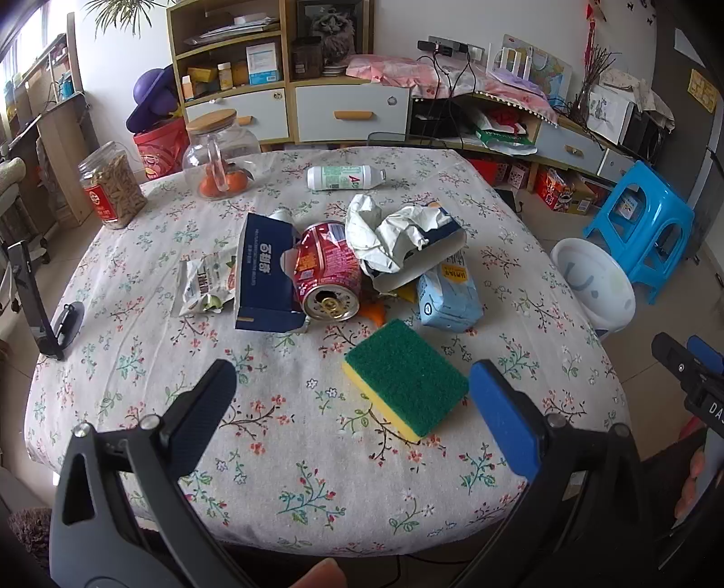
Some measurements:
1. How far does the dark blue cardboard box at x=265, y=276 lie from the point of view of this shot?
It's 22.7 cm away.
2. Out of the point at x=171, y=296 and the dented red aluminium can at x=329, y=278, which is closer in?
The dented red aluminium can at x=329, y=278 is the nearer one.
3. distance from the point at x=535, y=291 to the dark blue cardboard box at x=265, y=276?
Straight line: 29.9 cm.
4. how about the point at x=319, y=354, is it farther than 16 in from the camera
No
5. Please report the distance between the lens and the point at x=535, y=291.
I'd say 28.4 cm.
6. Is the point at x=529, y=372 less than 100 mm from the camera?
No
